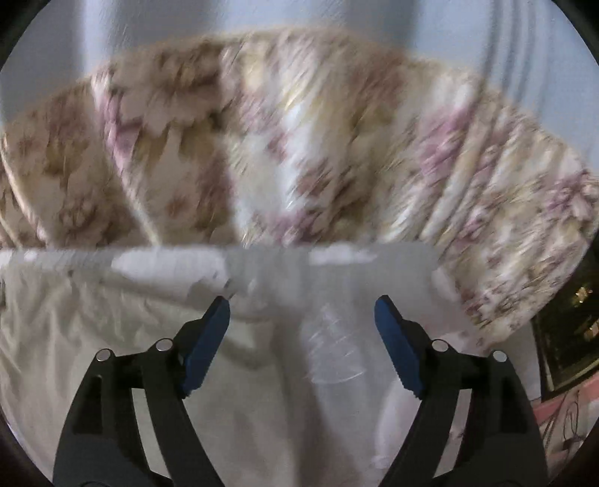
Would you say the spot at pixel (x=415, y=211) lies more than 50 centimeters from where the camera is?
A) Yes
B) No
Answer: B)
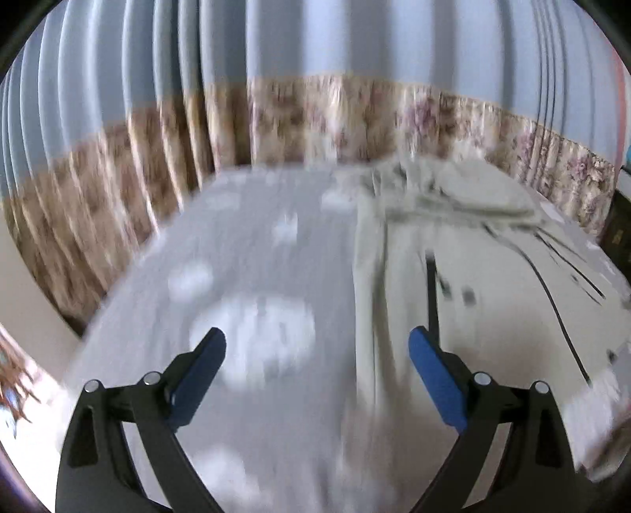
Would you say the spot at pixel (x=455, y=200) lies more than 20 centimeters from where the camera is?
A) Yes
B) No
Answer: A)
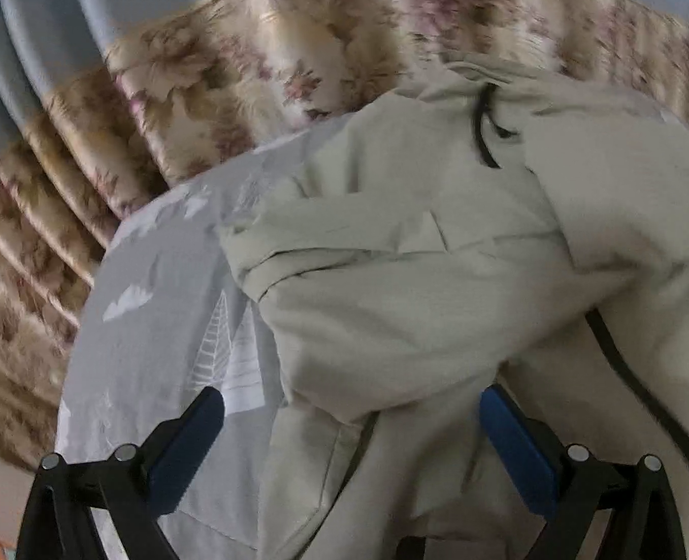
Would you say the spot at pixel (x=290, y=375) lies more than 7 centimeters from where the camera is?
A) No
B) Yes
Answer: B)
